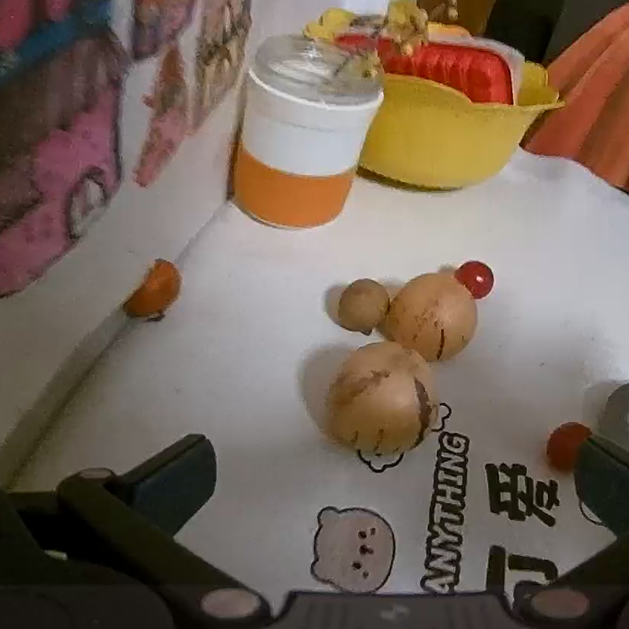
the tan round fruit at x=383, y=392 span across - 4.2 centimeters
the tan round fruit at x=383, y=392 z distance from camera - 21.9 centimeters
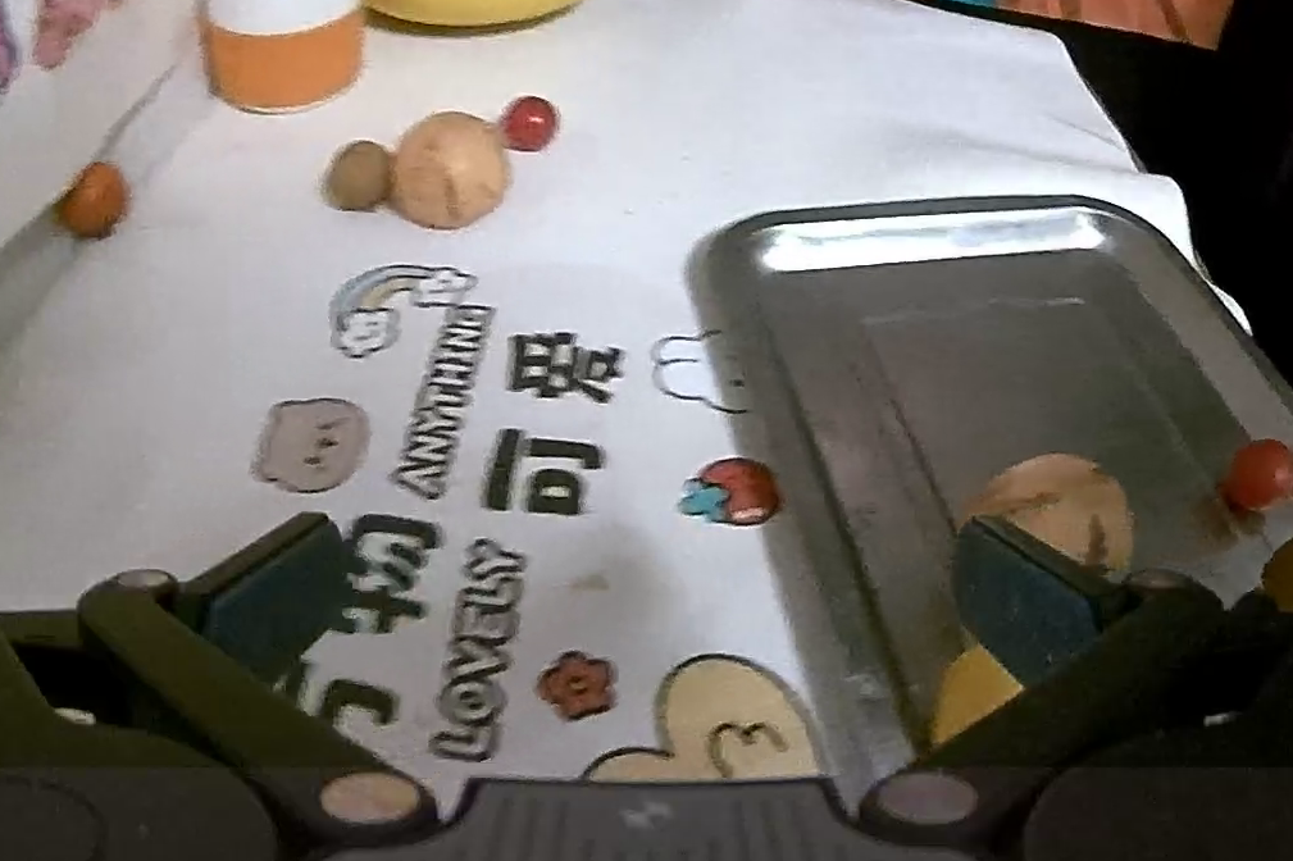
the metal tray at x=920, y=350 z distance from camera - 32.6 centimeters
